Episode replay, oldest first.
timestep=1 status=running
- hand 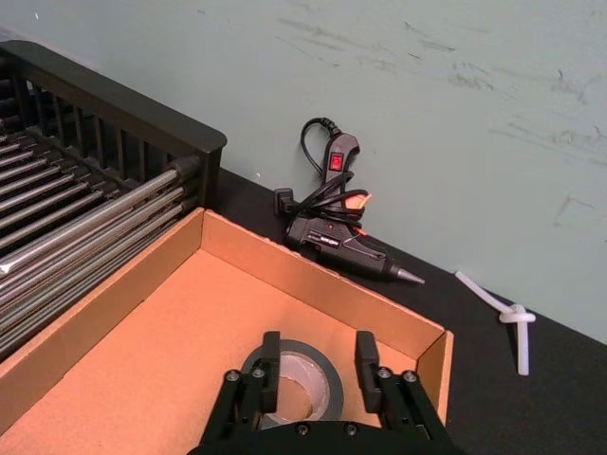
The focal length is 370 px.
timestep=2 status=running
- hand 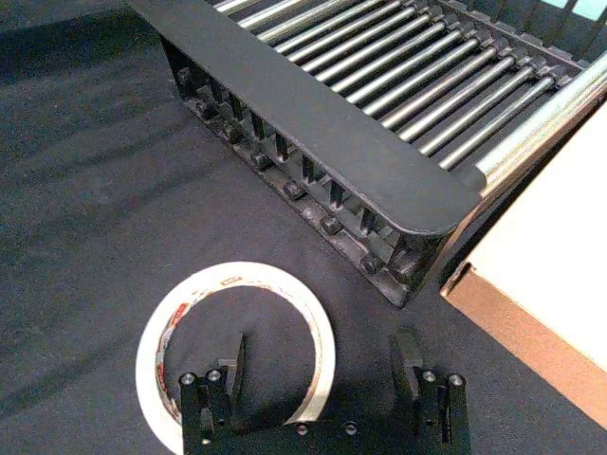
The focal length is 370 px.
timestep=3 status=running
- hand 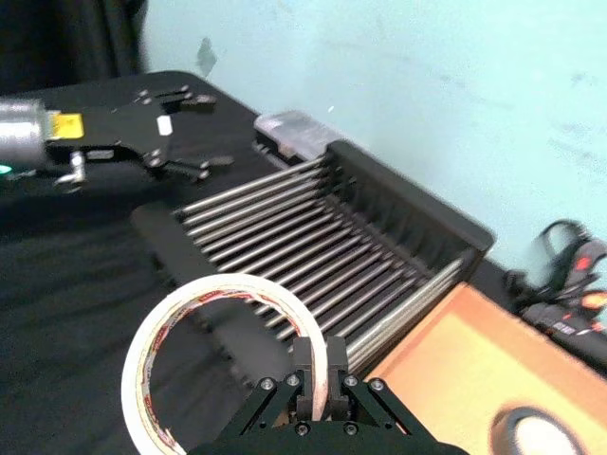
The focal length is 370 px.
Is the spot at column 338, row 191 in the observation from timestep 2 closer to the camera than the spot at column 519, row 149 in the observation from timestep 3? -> yes
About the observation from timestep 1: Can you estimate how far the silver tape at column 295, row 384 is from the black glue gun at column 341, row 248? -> 12.0 cm
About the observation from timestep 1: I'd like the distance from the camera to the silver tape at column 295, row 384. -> 23.6 cm
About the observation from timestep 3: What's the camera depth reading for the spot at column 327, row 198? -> 48.6 cm
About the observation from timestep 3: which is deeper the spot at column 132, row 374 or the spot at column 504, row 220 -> the spot at column 504, row 220
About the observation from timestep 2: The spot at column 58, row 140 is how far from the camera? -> 26.8 cm
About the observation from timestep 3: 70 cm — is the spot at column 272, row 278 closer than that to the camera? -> yes
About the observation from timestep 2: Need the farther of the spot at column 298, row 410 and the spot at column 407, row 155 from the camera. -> the spot at column 298, row 410
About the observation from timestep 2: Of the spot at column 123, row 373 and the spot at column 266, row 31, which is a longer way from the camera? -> the spot at column 266, row 31
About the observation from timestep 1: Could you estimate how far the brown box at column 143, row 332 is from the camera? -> 23.7 cm
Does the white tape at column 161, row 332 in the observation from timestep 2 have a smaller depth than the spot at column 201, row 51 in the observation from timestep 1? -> yes
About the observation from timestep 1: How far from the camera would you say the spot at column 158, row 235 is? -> 26.2 cm
